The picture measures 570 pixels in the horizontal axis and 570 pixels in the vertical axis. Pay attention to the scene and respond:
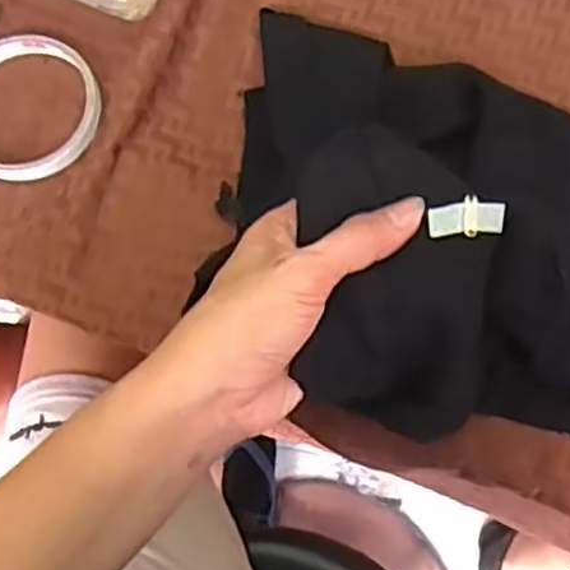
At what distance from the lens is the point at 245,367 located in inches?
12.44

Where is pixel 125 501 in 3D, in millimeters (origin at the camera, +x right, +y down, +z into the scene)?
(-63, 86, 323)

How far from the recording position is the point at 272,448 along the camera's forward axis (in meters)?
1.066

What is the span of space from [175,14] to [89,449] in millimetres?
274

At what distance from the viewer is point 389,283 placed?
1.120 ft

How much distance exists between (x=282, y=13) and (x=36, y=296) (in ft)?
0.696

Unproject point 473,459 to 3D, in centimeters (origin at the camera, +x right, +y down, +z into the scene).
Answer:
(10.1, 9.3, 42.9)

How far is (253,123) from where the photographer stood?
46.2 centimetres

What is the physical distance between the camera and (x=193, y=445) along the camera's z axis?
0.321m

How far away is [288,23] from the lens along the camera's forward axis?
18.29 inches

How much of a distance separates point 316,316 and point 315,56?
193 mm

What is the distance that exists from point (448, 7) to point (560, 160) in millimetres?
120

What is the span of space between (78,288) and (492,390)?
9.02 inches

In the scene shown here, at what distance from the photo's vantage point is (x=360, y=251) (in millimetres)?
335

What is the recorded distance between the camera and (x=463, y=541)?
1.003 m

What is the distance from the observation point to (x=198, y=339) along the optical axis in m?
0.317

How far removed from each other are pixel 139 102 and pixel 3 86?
0.079 meters

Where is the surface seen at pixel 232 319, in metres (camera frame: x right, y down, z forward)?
(-0.020, 0.013, 0.315)
